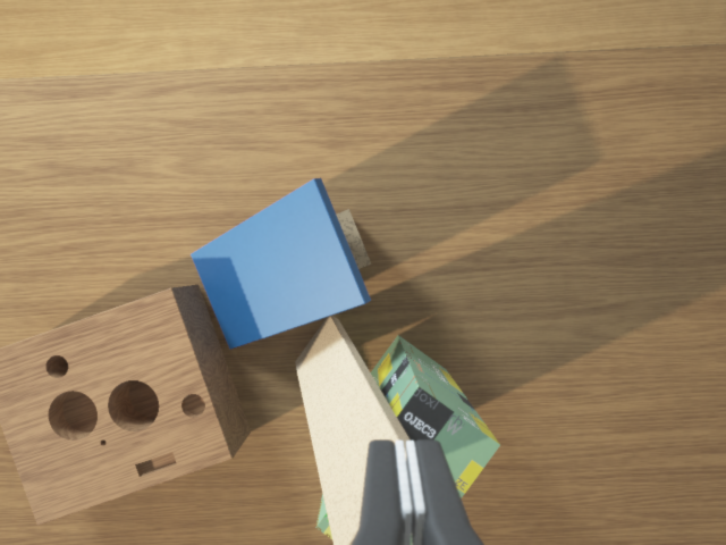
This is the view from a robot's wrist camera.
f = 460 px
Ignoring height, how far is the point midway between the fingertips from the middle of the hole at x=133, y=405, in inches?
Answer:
8 in
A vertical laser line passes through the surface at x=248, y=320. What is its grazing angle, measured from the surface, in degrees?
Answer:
55 deg
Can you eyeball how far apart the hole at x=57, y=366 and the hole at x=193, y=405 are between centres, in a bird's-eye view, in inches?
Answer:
4 in
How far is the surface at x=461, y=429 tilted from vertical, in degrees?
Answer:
90 deg
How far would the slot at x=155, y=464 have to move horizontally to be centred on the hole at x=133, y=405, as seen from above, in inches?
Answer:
2 in
